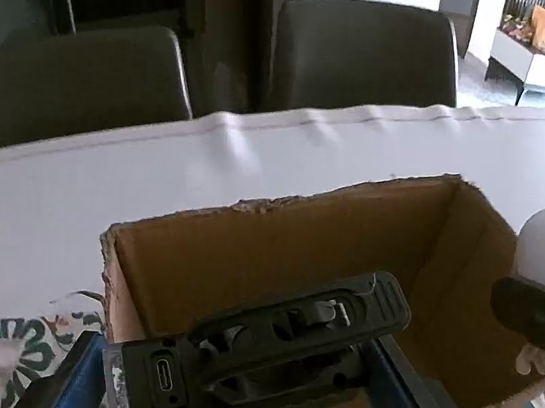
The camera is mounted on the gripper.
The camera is 31.2 cm above the work surface.
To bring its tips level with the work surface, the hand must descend 19.3 cm.
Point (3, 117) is 2.4 cm above the work surface.
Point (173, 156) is 0.0 cm above the work surface.
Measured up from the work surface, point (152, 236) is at 15.4 cm.
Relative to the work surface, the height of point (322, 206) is 15.2 cm.
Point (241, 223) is 15.2 cm above the work surface.
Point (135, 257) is 14.1 cm above the work surface.
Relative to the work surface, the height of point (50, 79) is 6.4 cm.
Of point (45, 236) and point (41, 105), point (45, 236) is lower.
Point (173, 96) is 1.8 cm above the work surface.
